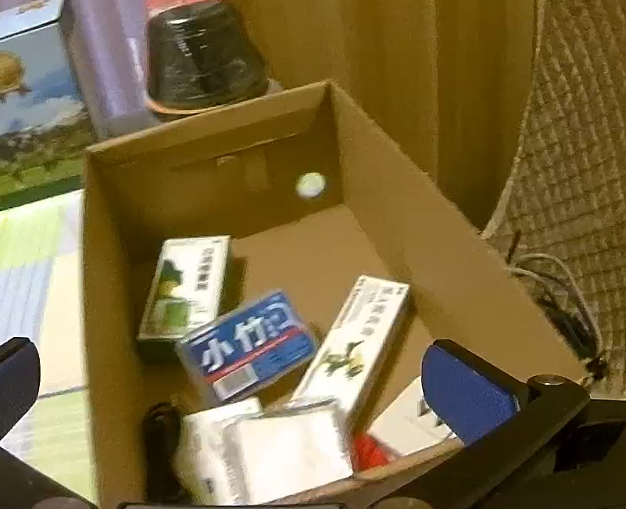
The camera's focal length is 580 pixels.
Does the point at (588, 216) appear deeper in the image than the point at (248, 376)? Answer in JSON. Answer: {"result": true}
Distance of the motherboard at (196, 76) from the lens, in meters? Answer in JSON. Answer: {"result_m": null}
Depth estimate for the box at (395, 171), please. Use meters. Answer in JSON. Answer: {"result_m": 0.396}
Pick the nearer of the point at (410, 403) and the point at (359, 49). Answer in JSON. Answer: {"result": "point at (410, 403)"}
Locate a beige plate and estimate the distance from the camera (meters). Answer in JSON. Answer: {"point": null, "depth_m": null}
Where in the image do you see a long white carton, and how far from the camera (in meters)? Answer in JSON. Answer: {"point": [354, 352], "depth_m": 0.387}
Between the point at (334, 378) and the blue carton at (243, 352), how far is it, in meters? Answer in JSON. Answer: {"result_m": 0.062}
